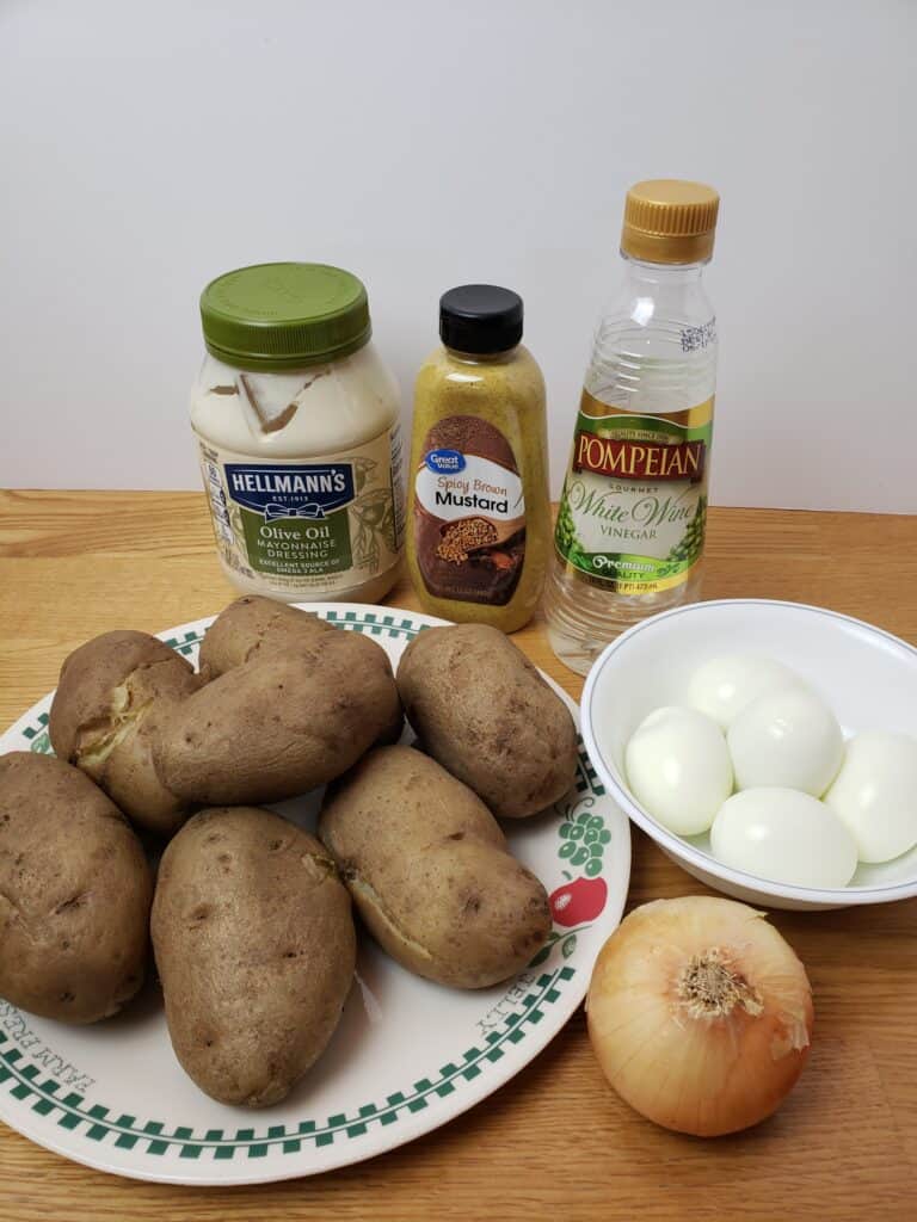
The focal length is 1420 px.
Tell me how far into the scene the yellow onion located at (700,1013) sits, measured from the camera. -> 507 mm
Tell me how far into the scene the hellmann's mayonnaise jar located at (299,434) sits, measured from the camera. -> 674 mm
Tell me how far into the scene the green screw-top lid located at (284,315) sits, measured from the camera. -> 652 mm
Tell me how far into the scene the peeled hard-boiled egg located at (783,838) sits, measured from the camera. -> 558 mm
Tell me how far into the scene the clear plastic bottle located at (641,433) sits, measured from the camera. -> 647 mm
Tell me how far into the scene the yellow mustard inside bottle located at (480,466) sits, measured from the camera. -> 677 mm
